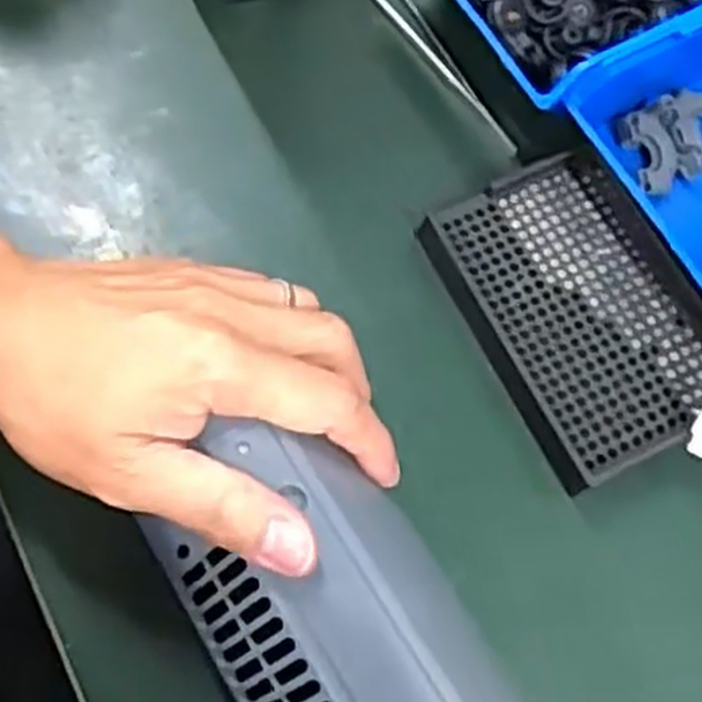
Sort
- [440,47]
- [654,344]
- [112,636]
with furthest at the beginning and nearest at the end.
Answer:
1. [440,47]
2. [654,344]
3. [112,636]

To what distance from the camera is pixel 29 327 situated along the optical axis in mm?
315

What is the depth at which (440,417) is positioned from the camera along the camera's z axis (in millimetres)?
432

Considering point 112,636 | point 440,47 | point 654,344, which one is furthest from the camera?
point 440,47

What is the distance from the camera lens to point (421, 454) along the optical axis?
428mm

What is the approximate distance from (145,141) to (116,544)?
0.638ft

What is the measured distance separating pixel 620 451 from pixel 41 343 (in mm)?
242

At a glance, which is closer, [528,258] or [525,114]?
[528,258]

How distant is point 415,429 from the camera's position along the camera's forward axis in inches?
16.98

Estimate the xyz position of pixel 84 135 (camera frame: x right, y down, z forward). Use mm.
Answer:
(-131, -106, 452)

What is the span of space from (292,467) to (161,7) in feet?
0.936

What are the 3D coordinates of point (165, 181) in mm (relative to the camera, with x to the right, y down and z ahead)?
(-90, -82, 452)

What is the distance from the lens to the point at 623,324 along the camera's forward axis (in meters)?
0.436

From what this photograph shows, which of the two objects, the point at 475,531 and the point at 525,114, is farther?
the point at 525,114

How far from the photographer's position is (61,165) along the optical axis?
0.445 meters

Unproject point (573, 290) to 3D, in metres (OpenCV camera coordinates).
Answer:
(0.099, -0.028, 0.439)

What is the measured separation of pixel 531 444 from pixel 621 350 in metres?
0.059

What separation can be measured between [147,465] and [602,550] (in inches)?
7.97

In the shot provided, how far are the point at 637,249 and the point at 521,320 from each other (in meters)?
0.066

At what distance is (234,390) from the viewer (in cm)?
32.0

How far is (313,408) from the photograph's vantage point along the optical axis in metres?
0.329

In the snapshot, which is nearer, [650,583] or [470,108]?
[650,583]

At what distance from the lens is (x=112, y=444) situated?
0.312m
